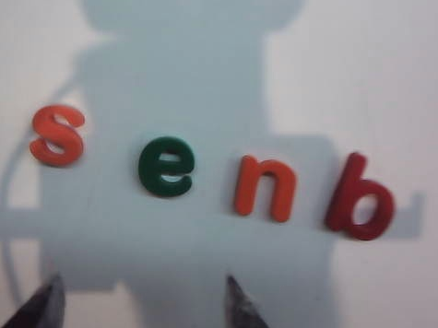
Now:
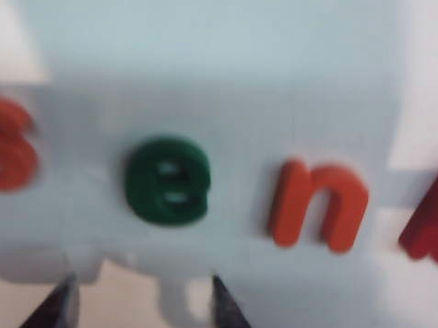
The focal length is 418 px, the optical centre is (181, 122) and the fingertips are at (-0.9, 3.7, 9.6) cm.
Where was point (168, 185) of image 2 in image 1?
[166, 166]
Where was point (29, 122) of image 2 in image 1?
[83, 121]
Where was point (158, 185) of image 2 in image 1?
[160, 166]
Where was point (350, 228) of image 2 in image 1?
[286, 200]
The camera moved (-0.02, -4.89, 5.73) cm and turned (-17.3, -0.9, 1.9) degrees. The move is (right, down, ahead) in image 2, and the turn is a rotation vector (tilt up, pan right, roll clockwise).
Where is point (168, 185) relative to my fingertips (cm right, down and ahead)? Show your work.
In image 1: (166, 166)
Lens distortion: small
With the camera's turn undone = (166, 166) rotated by (17.3, 0.9, -1.9) degrees = (172, 39)
Parallax in y = 39 - 185 = -146 px
Pixels from centre = 39 - 122 = -83 px
Depth = (focal length * move down - pixels from centre * move ahead) / parallax = (418 * (-4.89) - (-83) * 5.73) / (-146) = (-2044.02 - (-475.59)) / (-146) = -1568.43 / (-146) = 10.7 cm
Right of the camera = (x - centre x) * depth / focal length = (168 - 181) * 10.7 / 418 = -0.3 cm
Down from the camera = (y - centre y) * depth / focal length = (185 - 122) * 10.7 / 418 = 1.6 cm
Offset = (right, down, depth) - fingertips = (-0.3, 1.6, 10.7) - (-0.9, 3.7, 9.6) = (0.6, -2.1, 1.1) cm
Is that point where the fingertips would close? no
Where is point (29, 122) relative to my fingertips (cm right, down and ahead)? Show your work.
In image 1: (83, 121)
Lens distortion: small
With the camera's turn undone = (83, 121) rotated by (17.3, 0.9, -1.9) degrees = (83, -6)
Parallax in y = -6 - 122 = -128 px
Pixels from centre = -6 - 122 = -128 px
Depth = (focal length * move down - pixels from centre * move ahead) / parallax = (418 * (-4.89) - (-128) * 5.73) / (-128) = (-2044.02 - (-733.44)) / (-128) = -1310.58 / (-128) = 10.2 cm
Right of the camera = (x - centre x) * depth / focal length = (29 - 181) * 10.2 / 418 = -3.7 cm
Down from the camera = (y - centre y) * depth / focal length = (122 - 122) * 10.2 / 418 = 0.0 cm
Offset = (right, down, depth) - fingertips = (-3.7, 0.0, 10.2) - (-0.9, 3.7, 9.6) = (-2.8, -3.7, 0.6) cm
Is that point where the fingertips would close? no
